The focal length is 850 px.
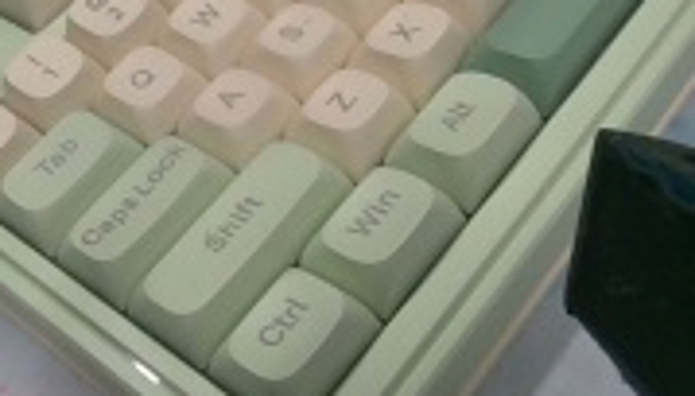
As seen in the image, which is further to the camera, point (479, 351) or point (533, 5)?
point (533, 5)

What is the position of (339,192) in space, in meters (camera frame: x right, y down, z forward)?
(-0.002, -0.001, 0.145)

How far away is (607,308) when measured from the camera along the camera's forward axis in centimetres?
10.1

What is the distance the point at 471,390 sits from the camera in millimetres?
142

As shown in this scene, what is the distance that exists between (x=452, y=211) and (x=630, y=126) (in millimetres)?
37

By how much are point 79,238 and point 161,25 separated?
54mm

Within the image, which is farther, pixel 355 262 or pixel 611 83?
pixel 611 83

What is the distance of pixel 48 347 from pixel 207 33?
6.8cm

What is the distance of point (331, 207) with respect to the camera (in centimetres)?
14.4

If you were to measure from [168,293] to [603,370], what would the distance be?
0.073 metres

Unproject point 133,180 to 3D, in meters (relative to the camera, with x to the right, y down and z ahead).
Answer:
(-0.038, -0.003, 0.148)

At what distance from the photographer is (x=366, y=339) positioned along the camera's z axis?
0.430 ft

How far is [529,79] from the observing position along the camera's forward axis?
0.152 metres

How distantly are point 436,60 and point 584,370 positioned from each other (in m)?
0.059

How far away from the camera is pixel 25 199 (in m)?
0.146

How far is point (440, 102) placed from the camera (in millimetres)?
149

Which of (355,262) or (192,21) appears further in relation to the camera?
(192,21)

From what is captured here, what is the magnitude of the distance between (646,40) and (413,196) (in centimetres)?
5.4

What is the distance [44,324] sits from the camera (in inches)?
5.67

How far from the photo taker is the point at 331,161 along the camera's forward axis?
0.148 meters

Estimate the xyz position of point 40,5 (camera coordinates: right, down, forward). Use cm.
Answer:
(-6.7, -4.2, 17.8)
